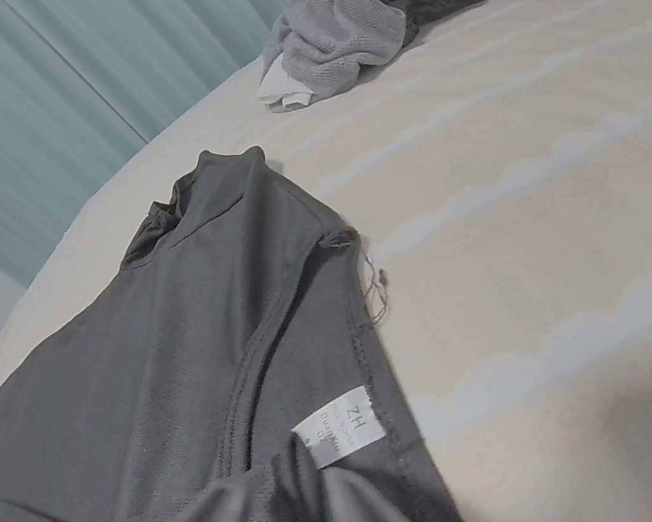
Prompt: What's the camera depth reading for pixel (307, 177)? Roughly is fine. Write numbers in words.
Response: twenty-three centimetres

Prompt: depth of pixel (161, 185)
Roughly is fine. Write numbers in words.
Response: forty-seven centimetres

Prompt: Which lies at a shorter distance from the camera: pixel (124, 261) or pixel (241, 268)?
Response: pixel (241, 268)

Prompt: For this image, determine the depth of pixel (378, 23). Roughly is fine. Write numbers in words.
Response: twenty-eight centimetres

